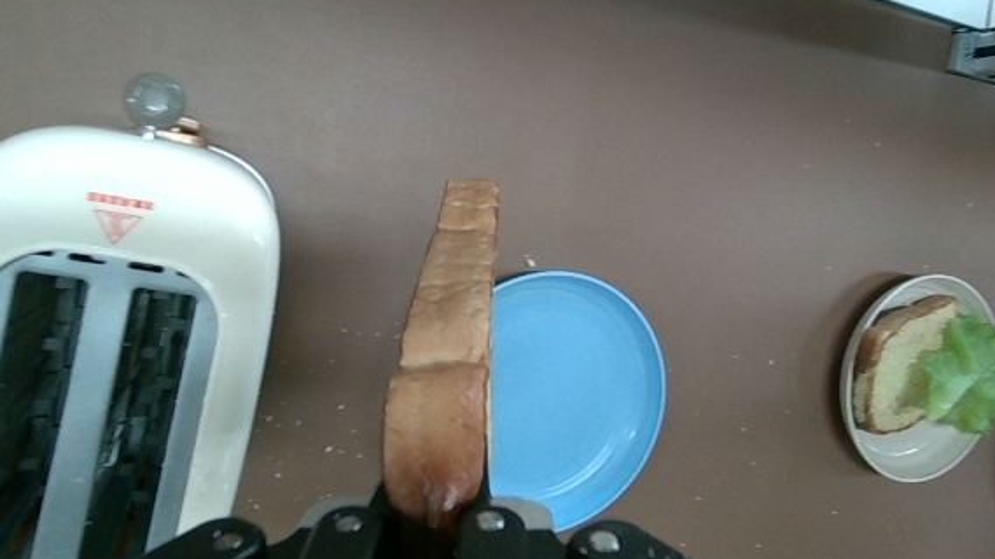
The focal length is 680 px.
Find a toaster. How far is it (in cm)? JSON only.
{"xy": [100, 285], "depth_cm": 27.4}
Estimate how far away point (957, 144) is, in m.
0.651
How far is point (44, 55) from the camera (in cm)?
39.4
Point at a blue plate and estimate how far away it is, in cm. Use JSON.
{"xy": [577, 372], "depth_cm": 52.2}
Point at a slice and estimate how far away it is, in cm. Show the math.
Position in the image: (892, 345)
Endpoints: (875, 431), (916, 303)
Span in pixels = √((916 − 875)² + (431 − 303)²) = 134 px
Real span ≈ 12.2 cm
Distance from the camera = focal length × real span ÷ span in pixels = 680 × 12.2 ÷ 134 = 61.9 cm
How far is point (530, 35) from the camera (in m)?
0.497
